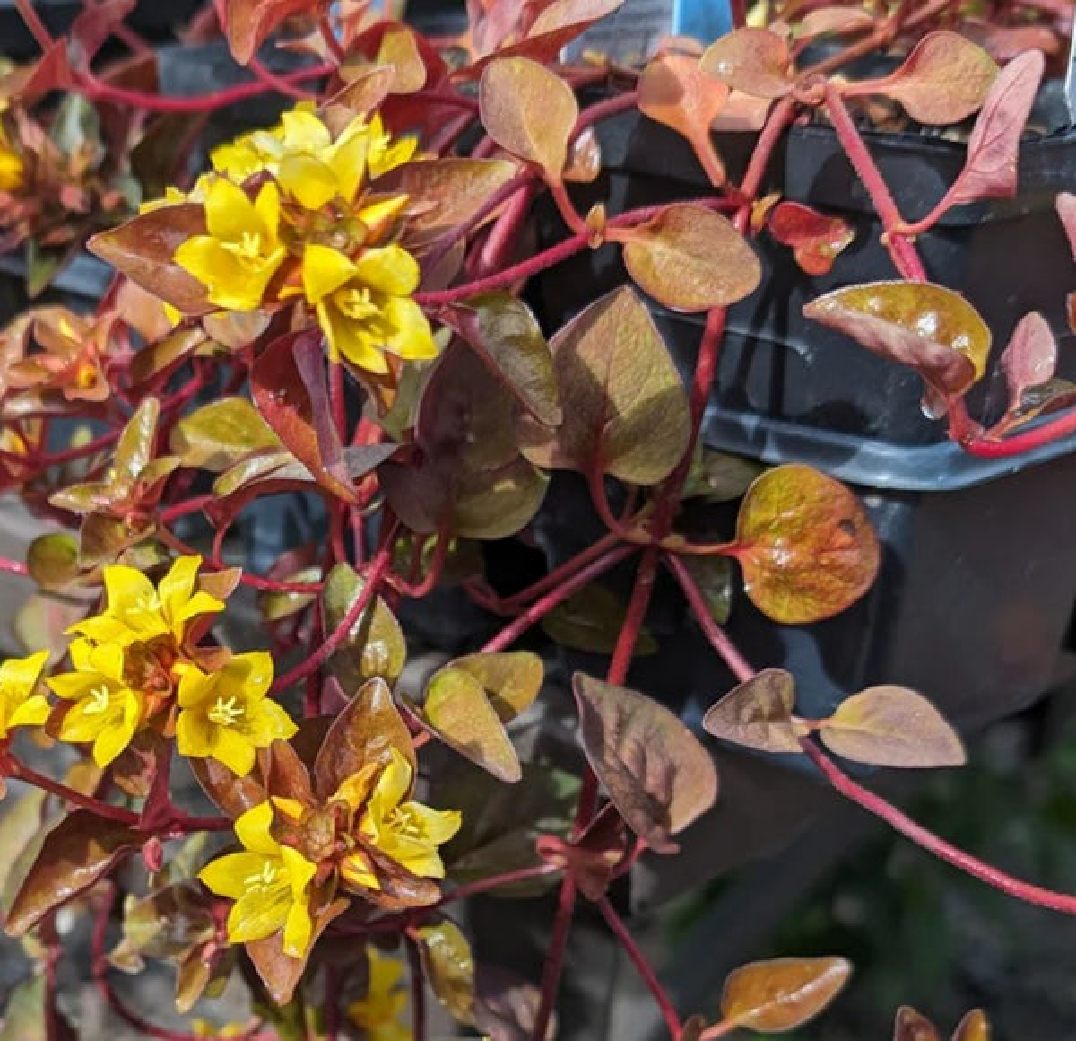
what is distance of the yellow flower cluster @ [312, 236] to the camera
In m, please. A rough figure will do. About 0.24 m.
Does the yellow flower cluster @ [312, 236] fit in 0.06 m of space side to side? Yes.
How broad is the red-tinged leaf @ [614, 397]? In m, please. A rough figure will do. About 0.02 m.
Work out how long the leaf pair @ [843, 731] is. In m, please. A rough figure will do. About 0.04 m.
